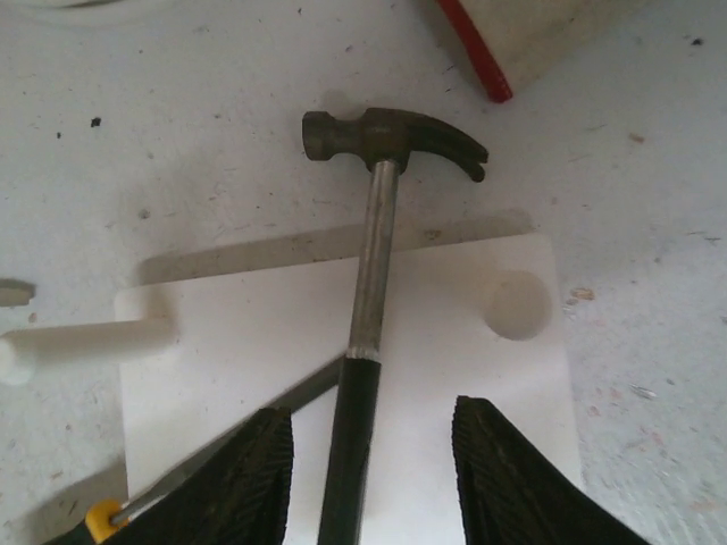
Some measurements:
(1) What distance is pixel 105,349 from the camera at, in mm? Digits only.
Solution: 127
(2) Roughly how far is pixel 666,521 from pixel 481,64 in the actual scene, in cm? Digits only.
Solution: 16.0
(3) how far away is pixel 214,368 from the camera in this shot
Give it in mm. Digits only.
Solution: 158
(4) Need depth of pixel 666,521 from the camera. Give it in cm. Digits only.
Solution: 13.9
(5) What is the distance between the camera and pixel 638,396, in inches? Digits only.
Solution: 5.6
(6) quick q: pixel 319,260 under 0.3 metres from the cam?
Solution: Yes
